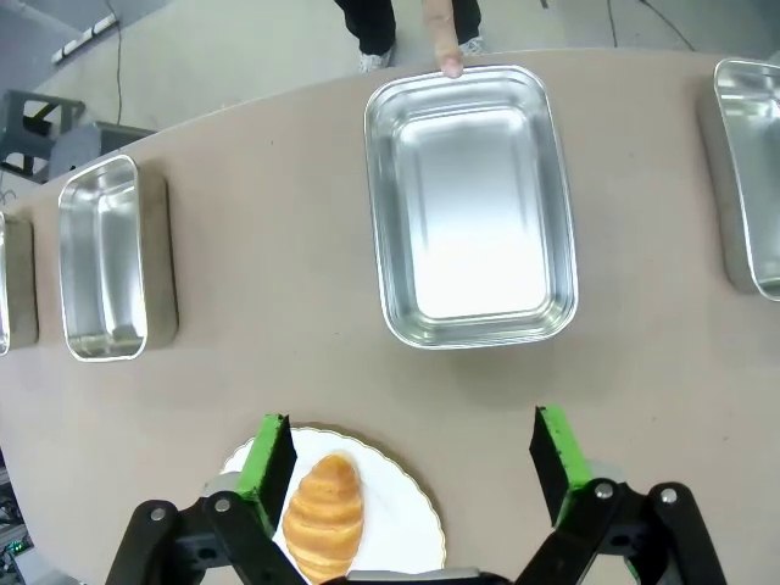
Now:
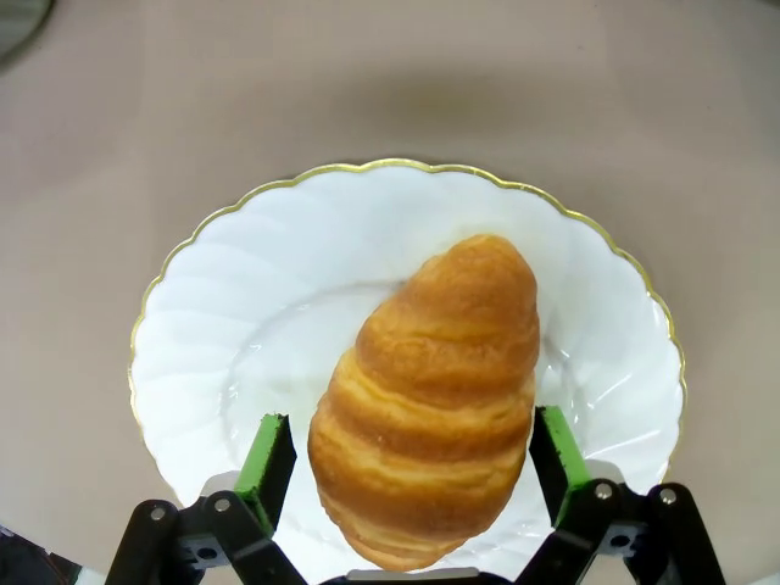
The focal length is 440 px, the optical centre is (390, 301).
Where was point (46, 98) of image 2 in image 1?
[177, 373]
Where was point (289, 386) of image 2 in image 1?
hidden
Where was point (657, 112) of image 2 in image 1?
[408, 403]
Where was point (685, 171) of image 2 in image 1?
[424, 424]
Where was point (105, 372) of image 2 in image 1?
[200, 491]
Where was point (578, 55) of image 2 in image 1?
[374, 385]
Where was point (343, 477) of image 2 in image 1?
[291, 531]
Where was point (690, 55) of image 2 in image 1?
[423, 376]
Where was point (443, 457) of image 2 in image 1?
[320, 524]
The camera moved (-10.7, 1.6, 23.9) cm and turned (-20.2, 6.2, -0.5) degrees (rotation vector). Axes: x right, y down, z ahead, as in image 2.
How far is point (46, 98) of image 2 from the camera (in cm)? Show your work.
In image 1: (177, 373)
Lens distortion: too large to triangulate
Depth ~ 12.6 cm
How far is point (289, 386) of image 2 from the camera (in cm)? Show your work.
In image 1: hidden, so can't triangulate
Depth ~ 15.4 cm
